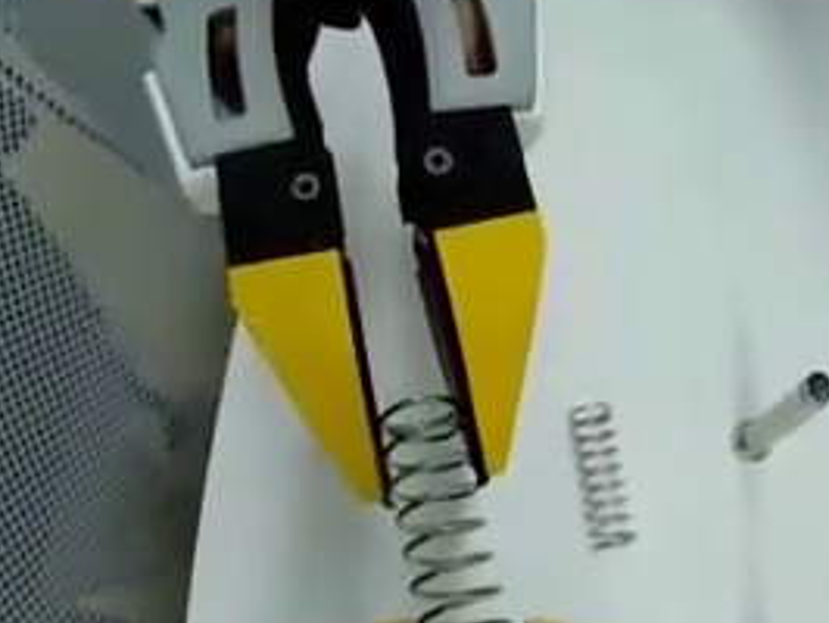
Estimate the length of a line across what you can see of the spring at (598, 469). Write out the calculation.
Physical span ~ 5.4 cm
Edges: (586, 403), (613, 547)
Span in pixels = sqrt((613 - 586)**2 + (547 - 403)**2) = 147 px
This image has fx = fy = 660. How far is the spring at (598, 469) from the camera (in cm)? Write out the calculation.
Depth = focal length * physical span / span in pixels = 660 * 5.4 / 147 = 24.2 cm
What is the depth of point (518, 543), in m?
0.223
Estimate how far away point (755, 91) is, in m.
0.324
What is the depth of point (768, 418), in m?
0.212
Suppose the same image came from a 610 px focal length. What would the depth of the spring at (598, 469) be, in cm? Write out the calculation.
Depth = focal length * physical span / span in pixels = 610 * 5.4 / 147 = 22.4 cm
